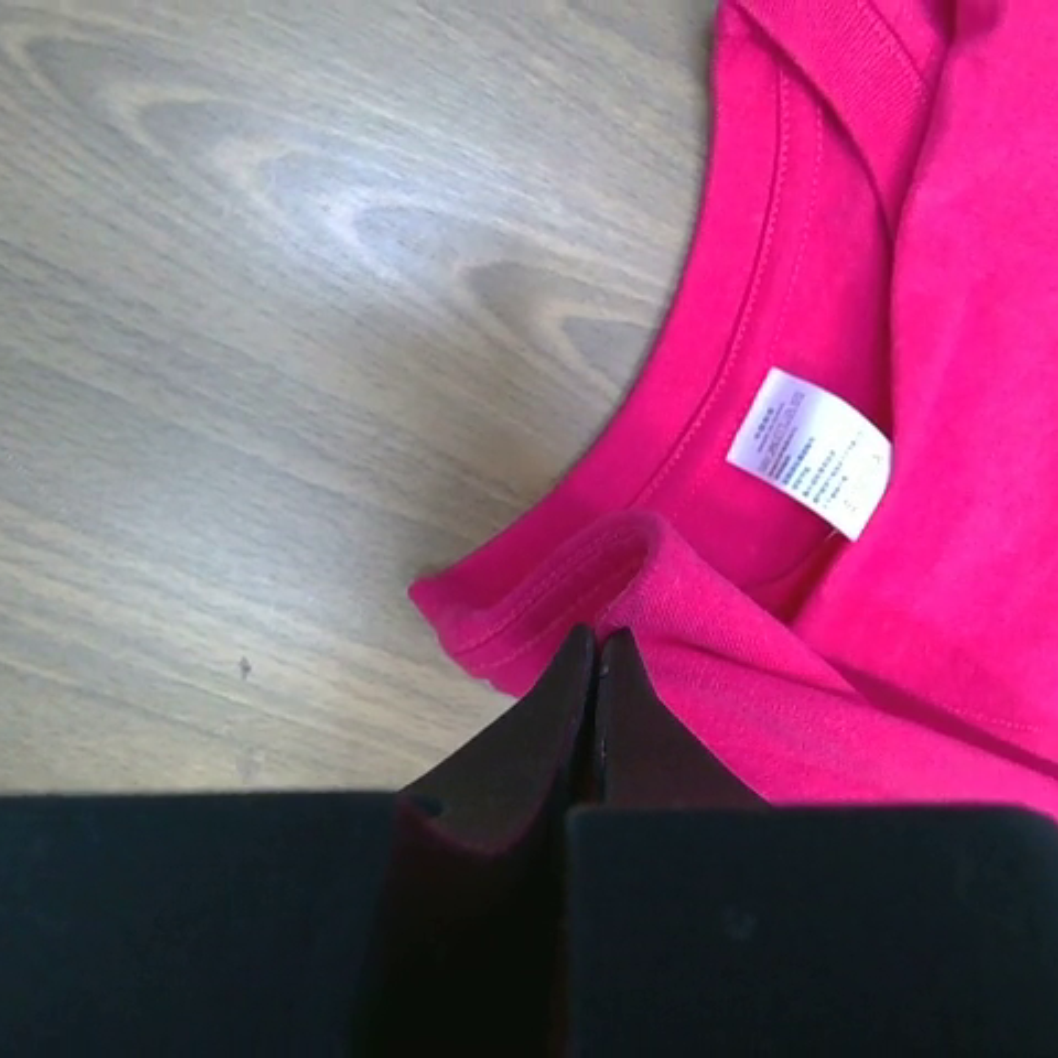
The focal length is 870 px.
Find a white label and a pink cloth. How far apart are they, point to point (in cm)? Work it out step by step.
White label: pixel (803, 439), depth ≈ 19.9 cm
Pink cloth: pixel (1030, 225), depth ≈ 20.8 cm
Difference across the image ≈ 7.8 cm
Depth difference = 20.8 - 19.9 = 0.9 cm
Straight-line distance = √(difference across the image² + depth difference²) = √(7.8² + 0.9²) = 7.9 cm
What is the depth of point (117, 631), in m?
0.196
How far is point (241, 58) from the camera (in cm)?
17.3
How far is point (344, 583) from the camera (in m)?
0.204
